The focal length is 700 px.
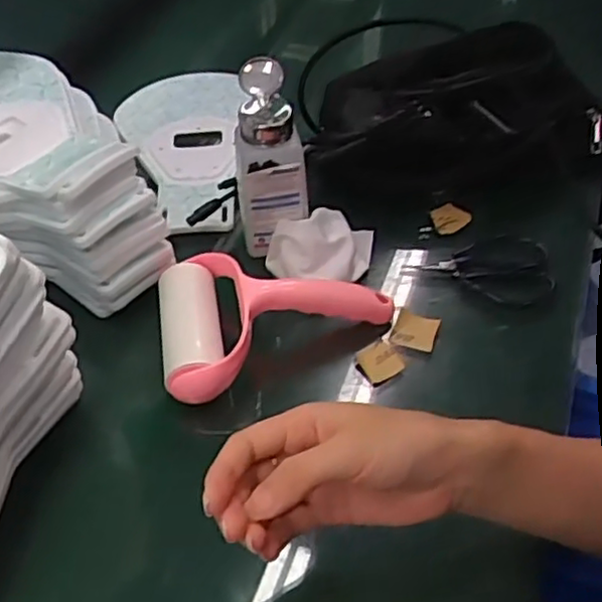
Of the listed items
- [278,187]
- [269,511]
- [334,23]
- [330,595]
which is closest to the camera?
[269,511]

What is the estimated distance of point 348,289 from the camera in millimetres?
524

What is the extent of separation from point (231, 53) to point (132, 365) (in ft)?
4.248

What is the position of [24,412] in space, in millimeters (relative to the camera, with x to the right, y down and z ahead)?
(-171, 69, 430)

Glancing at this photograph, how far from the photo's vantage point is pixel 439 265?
0.574m

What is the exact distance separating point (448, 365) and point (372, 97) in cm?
25.5

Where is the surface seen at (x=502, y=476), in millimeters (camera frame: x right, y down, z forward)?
(103, 89, 354)

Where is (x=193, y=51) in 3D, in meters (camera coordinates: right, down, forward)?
(-0.251, -0.583, 1.638)

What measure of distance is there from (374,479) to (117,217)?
283 mm

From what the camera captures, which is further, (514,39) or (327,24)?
(327,24)

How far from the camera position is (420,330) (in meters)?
0.537

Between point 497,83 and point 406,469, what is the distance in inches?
16.41

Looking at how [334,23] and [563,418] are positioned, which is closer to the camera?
[563,418]

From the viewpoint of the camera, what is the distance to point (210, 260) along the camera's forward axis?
53.8cm

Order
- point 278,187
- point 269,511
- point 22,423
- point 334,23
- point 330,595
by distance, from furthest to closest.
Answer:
point 334,23
point 278,187
point 330,595
point 22,423
point 269,511

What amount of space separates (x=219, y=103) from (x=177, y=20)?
852mm

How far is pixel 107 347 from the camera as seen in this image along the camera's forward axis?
580 mm

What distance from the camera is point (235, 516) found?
0.310m

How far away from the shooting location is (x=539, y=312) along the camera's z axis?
0.546 meters

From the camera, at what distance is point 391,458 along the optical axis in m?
0.327

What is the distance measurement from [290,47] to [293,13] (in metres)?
0.071

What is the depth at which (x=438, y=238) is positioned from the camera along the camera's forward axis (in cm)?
60.3

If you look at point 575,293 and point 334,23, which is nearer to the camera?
point 575,293
